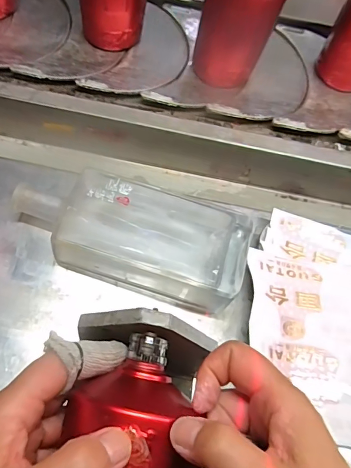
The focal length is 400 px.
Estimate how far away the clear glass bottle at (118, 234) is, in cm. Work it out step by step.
Edges: (12, 200), (244, 270)
Real size: about 23.4 cm
Apparent size = sqrt((244 - 12)^2 + (270 - 200)^2) = 242 px
Distance from the camera = focal length * real size / apparent size = 400 * 23.4 / 242 = 38.7 cm
